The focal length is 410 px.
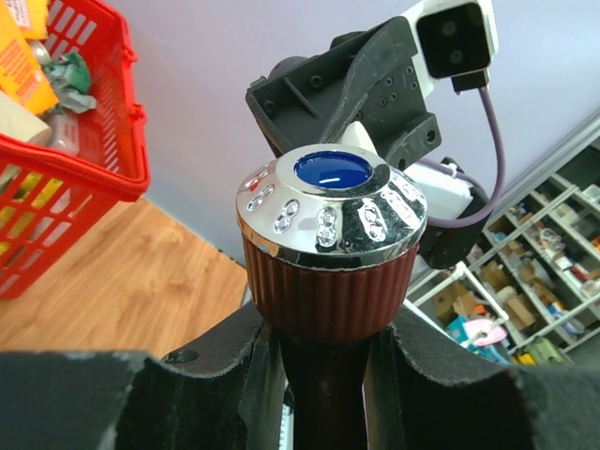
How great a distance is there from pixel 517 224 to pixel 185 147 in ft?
16.482

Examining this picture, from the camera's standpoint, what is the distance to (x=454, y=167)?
49.9 centimetres

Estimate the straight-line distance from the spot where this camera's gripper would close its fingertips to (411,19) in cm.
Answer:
18.0

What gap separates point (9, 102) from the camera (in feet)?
1.332

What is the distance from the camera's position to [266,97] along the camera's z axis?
8.74 inches

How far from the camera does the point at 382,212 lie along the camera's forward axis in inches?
2.83

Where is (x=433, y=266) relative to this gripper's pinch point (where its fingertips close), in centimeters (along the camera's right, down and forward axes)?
(17.1, 3.8, 38.7)

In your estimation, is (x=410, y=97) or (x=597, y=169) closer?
(x=410, y=97)

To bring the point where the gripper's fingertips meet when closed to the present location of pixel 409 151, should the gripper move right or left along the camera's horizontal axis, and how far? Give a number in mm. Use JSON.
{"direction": "right", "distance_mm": 57}

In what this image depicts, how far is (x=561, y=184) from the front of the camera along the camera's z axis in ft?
15.482

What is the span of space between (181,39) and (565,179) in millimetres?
5308

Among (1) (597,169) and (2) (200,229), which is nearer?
(2) (200,229)

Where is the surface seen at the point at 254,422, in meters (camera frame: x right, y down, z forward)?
(-0.007, 0.031, 0.064)

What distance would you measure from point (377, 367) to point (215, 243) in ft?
2.792

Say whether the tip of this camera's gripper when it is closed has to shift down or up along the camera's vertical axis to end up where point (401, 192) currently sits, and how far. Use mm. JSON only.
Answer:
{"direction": "up", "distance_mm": 25}

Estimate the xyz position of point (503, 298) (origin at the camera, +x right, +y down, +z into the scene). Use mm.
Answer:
(2299, 829, 4386)

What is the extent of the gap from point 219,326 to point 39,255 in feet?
1.407

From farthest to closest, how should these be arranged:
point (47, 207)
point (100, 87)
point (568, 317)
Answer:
1. point (568, 317)
2. point (100, 87)
3. point (47, 207)

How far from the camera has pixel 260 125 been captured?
0.698 feet

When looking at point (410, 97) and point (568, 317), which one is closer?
point (410, 97)

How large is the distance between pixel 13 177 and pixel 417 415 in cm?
41.0

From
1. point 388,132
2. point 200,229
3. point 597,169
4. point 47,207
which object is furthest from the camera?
point 597,169

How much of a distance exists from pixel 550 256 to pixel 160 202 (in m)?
4.645

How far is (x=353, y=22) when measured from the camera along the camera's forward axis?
0.699m

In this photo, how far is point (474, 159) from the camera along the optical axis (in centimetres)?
79.3

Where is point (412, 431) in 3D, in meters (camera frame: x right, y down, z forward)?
(0.017, 0.031, 0.059)

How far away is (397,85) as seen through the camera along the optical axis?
0.246 metres
